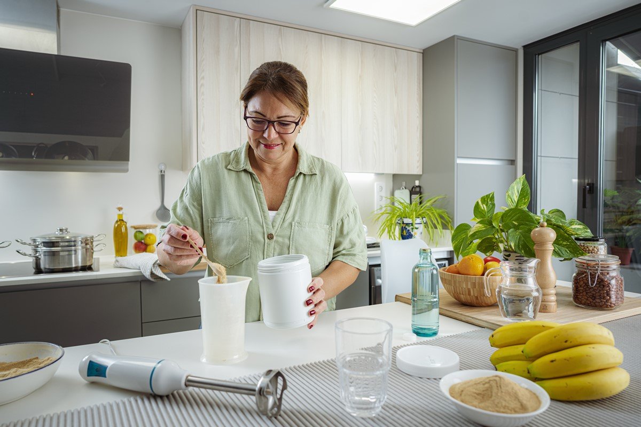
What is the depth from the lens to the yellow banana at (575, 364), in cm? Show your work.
Opposite edges: (528, 370), (621, 352)
Physical size parallel to the image plane: about 17.0 cm
Apparent size = sqrt((621 - 528)^2 + (370 - 352)^2) = 95 px
Focal length: about 420 px
Distance = focal length * physical size / apparent size = 420 * 17.0 / 95 = 75.2 cm
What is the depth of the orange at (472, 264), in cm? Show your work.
Opposite edges: (457, 265), (484, 265)
Physical size parallel to the image plane: about 8.8 cm
Apparent size = 484 - 457 = 27 px
Distance = focal length * physical size / apparent size = 420 * 8.8 / 27 = 136.9 cm
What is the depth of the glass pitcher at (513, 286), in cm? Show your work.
Opposite edges: (513, 260), (513, 321)
Physical size parallel to the image plane: about 17.0 cm
Apparent size = 321 - 260 = 61 px
Distance = focal length * physical size / apparent size = 420 * 17.0 / 61 = 117.0 cm
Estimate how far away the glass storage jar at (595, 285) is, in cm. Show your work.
Opposite edges: (597, 254), (597, 309)
Physical size parallel to the image plane: about 16.9 cm
Apparent size = 309 - 254 = 55 px
Distance = focal length * physical size / apparent size = 420 * 16.9 / 55 = 129.1 cm
